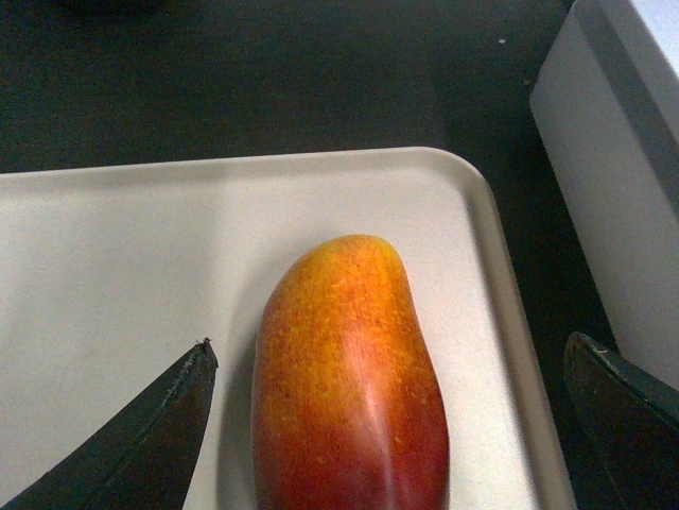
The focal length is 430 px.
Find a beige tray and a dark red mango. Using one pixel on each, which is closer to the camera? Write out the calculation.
Beige tray: pixel (106, 276), depth: about 19.5 cm
Dark red mango: pixel (350, 383), depth: about 11.2 cm
Depths: 11.2 < 19.5
Closer to the camera: dark red mango
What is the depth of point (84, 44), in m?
0.28
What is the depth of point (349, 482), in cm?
10.4
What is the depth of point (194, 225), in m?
0.21
